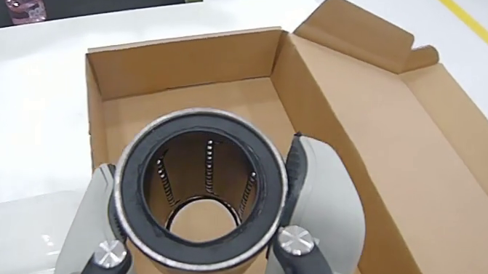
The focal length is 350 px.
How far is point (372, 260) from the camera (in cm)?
28.5
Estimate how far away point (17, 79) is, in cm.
41.3
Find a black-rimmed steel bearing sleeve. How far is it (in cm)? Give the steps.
Pixel: (201, 255)
Edge pixels: (145, 255), (256, 129)
Size in the image = √((256 − 145)² + (255 − 129)²) = 168 px
True size ≈ 5.1 cm
Depth = focal length × true size ÷ size in the image = 350 × 5.1 ÷ 168 = 10.6 cm
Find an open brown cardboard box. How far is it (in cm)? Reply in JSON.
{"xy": [187, 73], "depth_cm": 39.3}
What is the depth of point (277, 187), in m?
0.10
